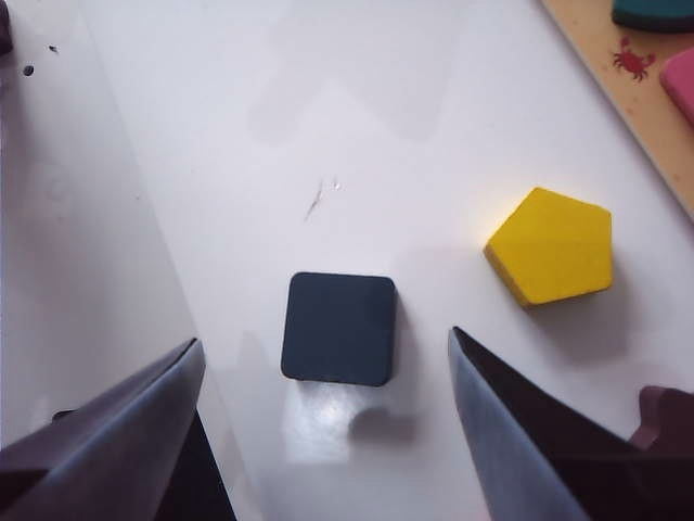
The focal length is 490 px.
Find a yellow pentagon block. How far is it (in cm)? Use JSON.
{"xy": [550, 252], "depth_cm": 14.7}
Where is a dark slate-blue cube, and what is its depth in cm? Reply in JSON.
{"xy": [341, 315], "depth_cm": 15.3}
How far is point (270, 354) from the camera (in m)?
0.171
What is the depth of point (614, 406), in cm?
15.0
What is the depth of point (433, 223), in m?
0.173
